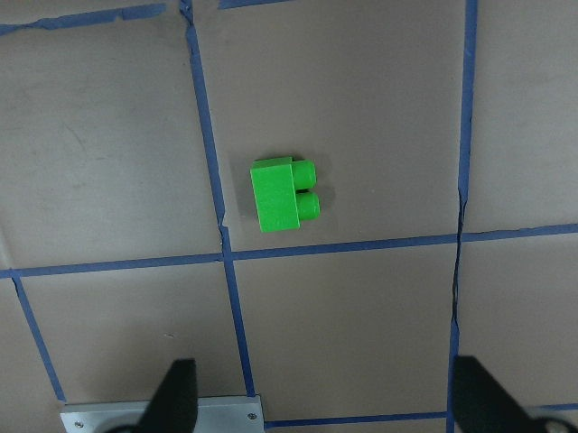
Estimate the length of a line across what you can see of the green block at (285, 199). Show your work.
Actual size ≈ 6.5 cm
Edge pixels: (281, 158), (289, 228)
Apparent size = √((289 − 281)² + (228 − 158)²) = 70 px
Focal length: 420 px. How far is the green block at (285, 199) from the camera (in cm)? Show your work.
Depth = focal length × actual size / apparent size = 420 × 6.5 / 70 = 39.0 cm
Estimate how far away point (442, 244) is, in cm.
43.0
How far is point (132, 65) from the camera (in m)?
0.38
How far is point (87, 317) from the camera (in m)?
0.48
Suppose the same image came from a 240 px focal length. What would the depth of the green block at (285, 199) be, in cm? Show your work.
Depth = focal length × actual size / apparent size = 240 × 6.5 / 70 = 22.3 cm
